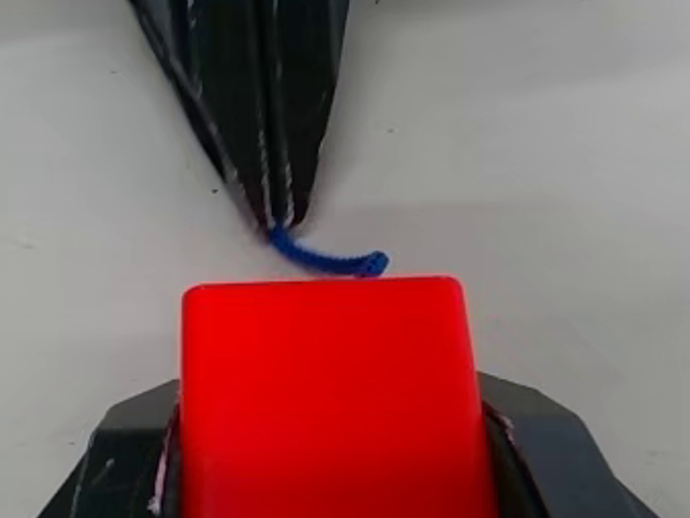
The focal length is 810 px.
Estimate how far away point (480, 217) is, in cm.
11.3
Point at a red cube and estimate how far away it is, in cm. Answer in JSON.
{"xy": [333, 437], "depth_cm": 7.5}
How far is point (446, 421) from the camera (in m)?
0.074
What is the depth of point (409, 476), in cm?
7.2
